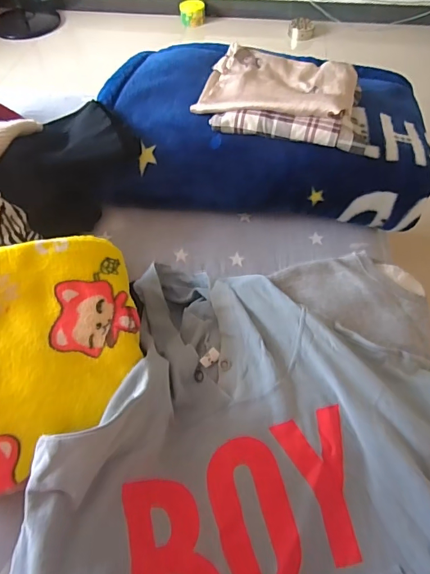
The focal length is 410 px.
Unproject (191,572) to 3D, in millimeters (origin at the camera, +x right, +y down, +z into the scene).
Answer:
(-23, 292, 455)

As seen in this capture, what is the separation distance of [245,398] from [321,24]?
8.010ft

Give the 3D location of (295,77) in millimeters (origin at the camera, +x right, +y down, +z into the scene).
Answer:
(163, -423, 801)

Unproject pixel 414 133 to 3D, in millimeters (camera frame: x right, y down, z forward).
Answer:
(392, -301, 776)

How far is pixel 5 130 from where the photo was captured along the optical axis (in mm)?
760

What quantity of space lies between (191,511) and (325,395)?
0.676 ft

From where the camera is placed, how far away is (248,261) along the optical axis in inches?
30.82

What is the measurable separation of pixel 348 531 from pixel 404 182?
21.88 inches

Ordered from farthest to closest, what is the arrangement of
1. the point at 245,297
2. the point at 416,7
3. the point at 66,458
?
the point at 416,7 > the point at 245,297 > the point at 66,458

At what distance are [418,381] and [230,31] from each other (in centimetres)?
251.5

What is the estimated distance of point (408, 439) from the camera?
0.506 metres

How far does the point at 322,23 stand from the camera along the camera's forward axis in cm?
224.1

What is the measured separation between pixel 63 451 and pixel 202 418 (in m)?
0.170

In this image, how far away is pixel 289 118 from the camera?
71.0 cm

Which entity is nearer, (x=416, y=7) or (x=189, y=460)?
(x=189, y=460)

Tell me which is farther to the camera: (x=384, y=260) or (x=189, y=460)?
(x=384, y=260)

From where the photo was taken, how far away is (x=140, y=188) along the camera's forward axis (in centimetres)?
80.2

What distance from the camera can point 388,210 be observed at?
74.6 cm

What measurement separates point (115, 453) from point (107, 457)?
1.1 centimetres

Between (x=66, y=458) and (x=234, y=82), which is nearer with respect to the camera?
(x=66, y=458)

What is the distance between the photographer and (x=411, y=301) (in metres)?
0.604

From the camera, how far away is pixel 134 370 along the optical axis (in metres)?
0.516

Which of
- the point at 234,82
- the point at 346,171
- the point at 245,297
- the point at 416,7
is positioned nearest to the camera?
the point at 245,297
